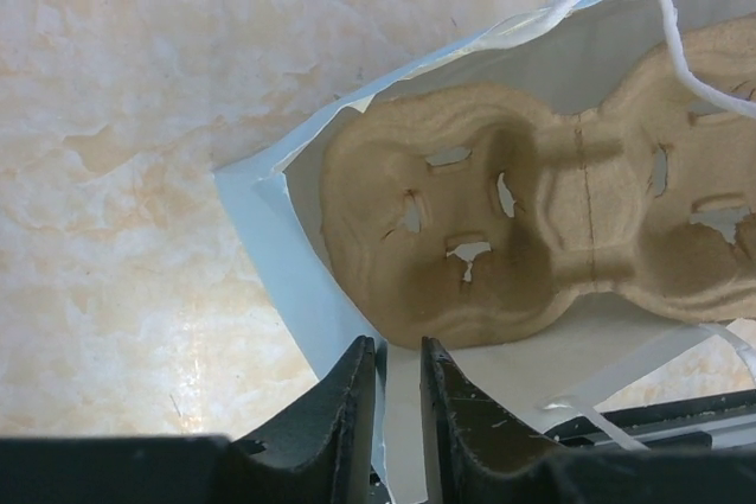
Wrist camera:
<question>Compared with the jaws, is the brown pulp cup carrier on the left or the right? Reply in plain English.</question>
<answer>My answer: right.</answer>
<question>Along the approach direction, how far must the gripper still advance to reach the brown pulp cup carrier? Reply in plain English.</question>
<answer>2.7 in along the approach axis.</answer>
